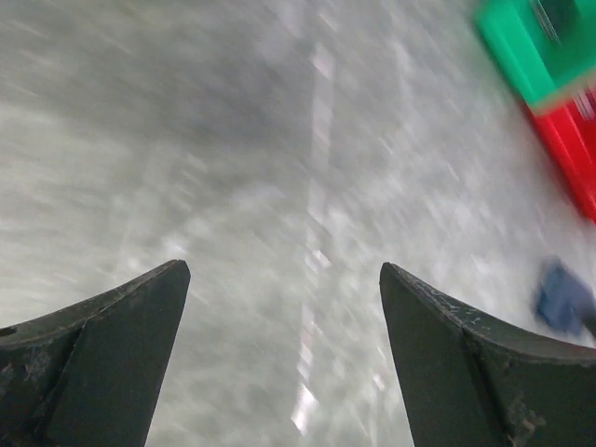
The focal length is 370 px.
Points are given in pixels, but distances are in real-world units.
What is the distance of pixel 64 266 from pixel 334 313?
21.0 cm

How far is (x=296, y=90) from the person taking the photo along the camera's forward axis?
0.294 meters

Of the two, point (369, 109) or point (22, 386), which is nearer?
point (22, 386)

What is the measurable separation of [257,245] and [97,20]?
18.4 centimetres

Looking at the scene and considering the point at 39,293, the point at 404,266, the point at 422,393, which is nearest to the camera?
the point at 422,393

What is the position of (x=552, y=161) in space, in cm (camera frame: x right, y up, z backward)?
(32.7, 8.2, -46.2)

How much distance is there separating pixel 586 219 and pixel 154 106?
570mm

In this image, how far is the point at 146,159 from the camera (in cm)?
24.7

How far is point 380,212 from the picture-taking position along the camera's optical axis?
0.340m

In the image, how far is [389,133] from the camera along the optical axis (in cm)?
34.0

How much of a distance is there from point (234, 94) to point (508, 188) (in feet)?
1.105

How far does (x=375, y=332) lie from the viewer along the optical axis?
0.346 metres

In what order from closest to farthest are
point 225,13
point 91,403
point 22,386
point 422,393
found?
point 22,386 < point 91,403 < point 422,393 < point 225,13

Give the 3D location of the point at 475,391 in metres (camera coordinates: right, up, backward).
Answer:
(0.038, -0.035, -0.077)

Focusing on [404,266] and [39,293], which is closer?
[39,293]

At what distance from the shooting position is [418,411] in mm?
109

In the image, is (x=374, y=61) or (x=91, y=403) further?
(x=374, y=61)

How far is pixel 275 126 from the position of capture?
0.945 ft

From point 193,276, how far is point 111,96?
5.23 inches

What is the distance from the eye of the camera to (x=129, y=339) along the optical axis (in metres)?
0.102

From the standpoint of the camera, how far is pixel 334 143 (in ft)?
1.028

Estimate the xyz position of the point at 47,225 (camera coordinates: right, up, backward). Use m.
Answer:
(-0.155, 0.000, -0.224)

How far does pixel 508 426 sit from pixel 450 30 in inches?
15.74
